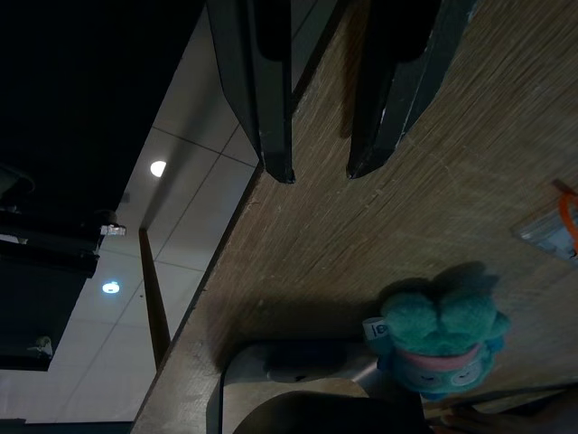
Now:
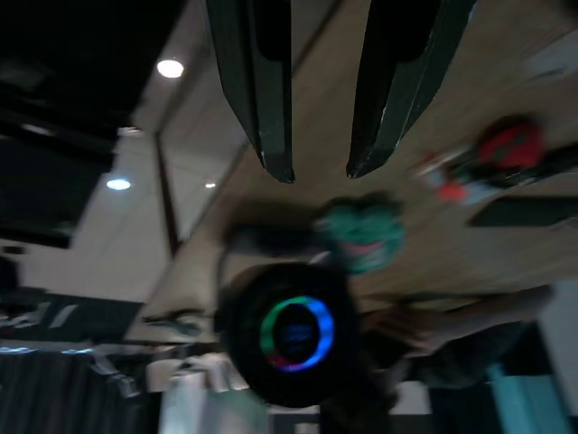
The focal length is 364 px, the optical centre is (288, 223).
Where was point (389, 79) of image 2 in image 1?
on the gripper
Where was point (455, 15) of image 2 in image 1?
on the gripper
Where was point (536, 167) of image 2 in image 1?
out of view
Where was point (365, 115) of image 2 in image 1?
on the gripper
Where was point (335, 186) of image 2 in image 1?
[398, 268]
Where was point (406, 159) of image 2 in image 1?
[519, 209]
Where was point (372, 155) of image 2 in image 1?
on the gripper
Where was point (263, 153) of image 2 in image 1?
on the gripper
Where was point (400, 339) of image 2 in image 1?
out of view
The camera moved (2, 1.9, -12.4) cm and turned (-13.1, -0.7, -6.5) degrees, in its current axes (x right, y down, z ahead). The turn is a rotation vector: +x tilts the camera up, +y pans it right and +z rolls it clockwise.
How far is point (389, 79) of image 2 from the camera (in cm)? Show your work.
Match in image 1: it moves with the camera, so can't triangulate
Depth by eye ≈ 6.8 cm
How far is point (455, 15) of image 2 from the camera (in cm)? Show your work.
Match in image 1: it moves with the camera, so can't triangulate
Depth by eye ≈ 6.0 cm
